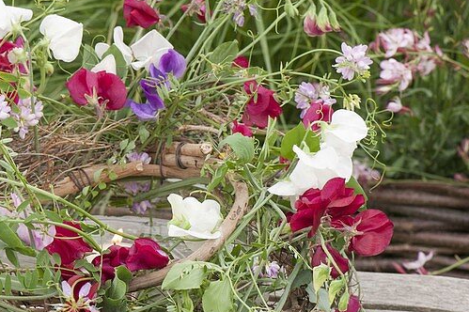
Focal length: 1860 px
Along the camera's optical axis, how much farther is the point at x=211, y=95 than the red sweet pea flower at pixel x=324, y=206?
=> Approximately 0.17 m.
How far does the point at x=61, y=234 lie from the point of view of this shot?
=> About 1.16 m.
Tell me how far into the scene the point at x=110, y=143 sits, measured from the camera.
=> 1.33 m.
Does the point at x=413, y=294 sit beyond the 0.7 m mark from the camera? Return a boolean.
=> true
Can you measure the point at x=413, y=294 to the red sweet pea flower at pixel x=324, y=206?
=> About 0.32 m.
